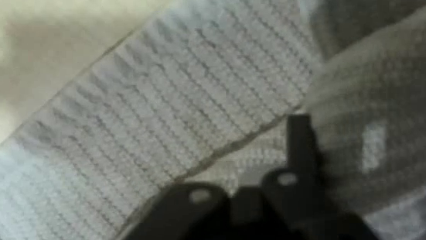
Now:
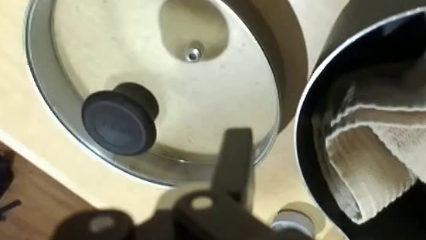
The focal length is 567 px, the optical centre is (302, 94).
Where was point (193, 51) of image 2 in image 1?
out of view
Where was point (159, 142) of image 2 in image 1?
out of view
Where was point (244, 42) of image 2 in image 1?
out of view
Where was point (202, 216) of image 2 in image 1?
on the gripper
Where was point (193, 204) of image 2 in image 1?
on the gripper
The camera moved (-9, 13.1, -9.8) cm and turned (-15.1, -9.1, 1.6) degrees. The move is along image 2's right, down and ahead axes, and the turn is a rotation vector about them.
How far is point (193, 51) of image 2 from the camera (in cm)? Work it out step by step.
Same point in image 1: out of view, so can't triangulate
Depth ≈ 42.2 cm
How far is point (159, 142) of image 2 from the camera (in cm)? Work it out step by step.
Same point in image 1: out of view, so can't triangulate
Depth ≈ 48.7 cm
